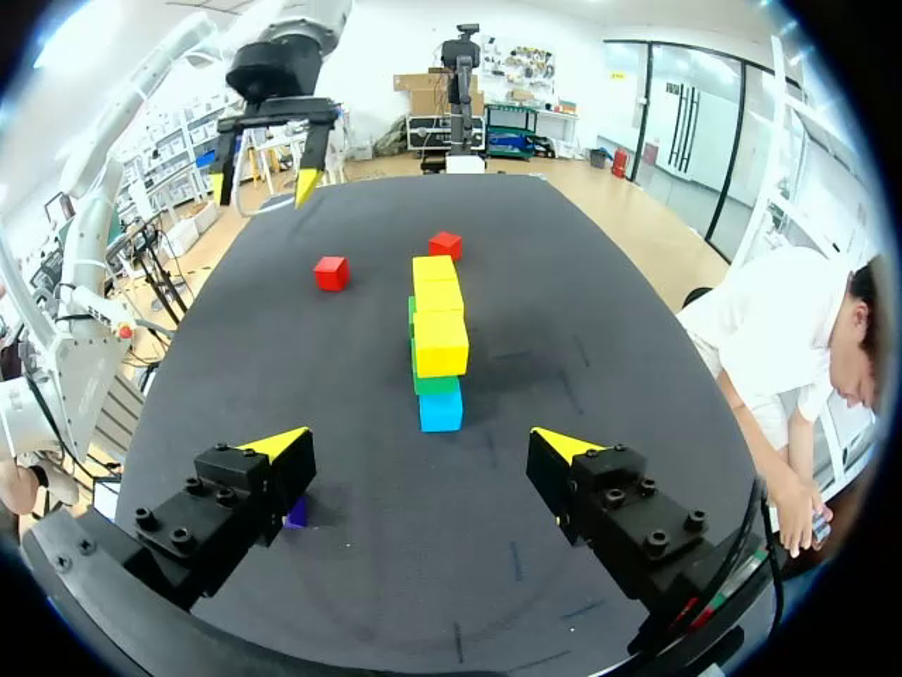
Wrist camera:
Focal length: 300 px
Q1. Making a collage where they overlap and the real depth order is kept, which of the red cube at x=446, y=243 or the yellow cube at x=440, y=332 goes behind?
a) the red cube
b) the yellow cube
A1. a

Q2. Should the photographer's focus distance for the red cube at x=446, y=243 be set farther or nearer compared with that for the yellow cube at x=440, y=332?
a) farther
b) nearer
A2. a

